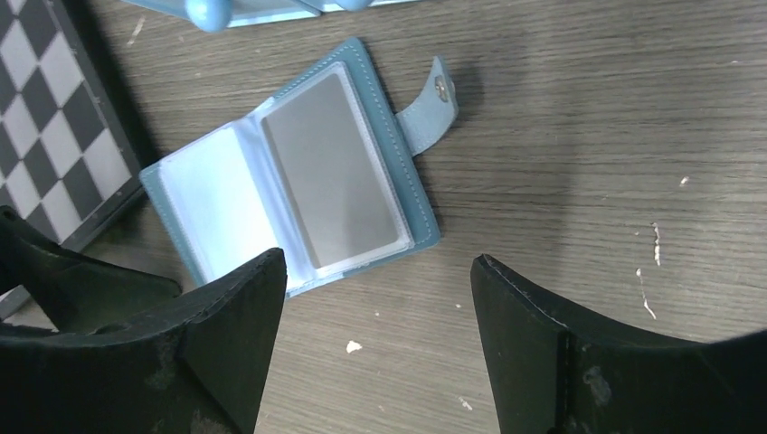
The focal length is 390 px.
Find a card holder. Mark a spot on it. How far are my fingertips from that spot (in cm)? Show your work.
Where the fingertips would meet: at (377, 262), depth ≈ 14.9 cm
Card holder: at (297, 181), depth ≈ 20.1 cm
Forward = object depth - fingertip depth = 20.1 - 14.9 = 5.2 cm
Right of the fingertips ≈ -4.2 cm
Down from the fingertips ≈ -3.6 cm
Distance = sqrt(forward^2 + right^2 + down^2) = sqrt(5.2^2 + (-4.2)^2 + (-3.6)^2) = 7.6 cm
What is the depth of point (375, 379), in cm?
21.5
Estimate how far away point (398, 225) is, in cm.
18.2
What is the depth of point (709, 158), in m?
0.137
